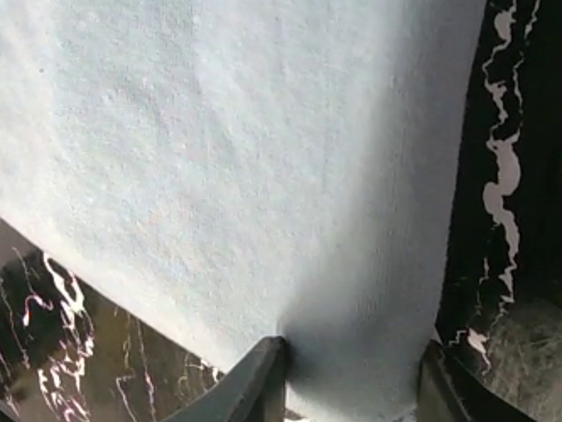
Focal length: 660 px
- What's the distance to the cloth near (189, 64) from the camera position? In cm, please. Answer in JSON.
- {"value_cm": 13.9}
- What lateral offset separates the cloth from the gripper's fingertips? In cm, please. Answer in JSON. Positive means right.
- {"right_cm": -3.3}
